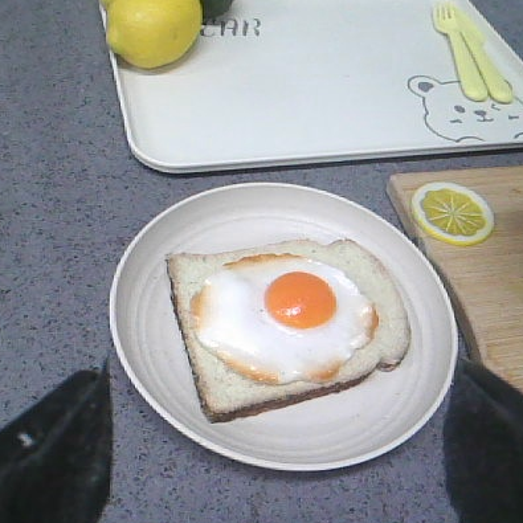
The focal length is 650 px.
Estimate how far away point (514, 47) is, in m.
0.67
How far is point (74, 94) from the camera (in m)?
0.51
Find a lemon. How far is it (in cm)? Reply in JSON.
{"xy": [450, 212], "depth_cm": 45.9}
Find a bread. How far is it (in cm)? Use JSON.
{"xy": [229, 397], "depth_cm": 33.6}
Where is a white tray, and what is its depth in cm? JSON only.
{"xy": [311, 68], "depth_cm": 58.5}
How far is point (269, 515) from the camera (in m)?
0.32
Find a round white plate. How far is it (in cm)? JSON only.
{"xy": [347, 428], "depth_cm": 35.1}
